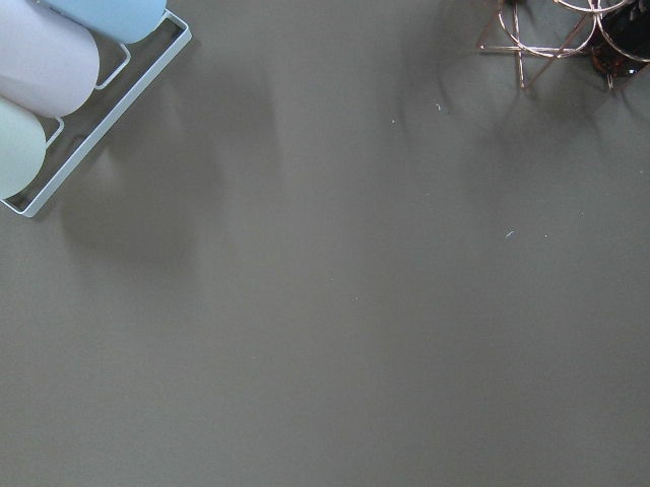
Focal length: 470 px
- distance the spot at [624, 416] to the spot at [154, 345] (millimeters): 405
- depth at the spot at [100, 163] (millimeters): 424
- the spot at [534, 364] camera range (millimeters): 409
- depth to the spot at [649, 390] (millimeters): 408
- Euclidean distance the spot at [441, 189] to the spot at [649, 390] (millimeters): 251
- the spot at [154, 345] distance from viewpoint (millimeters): 399
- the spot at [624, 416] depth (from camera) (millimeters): 404
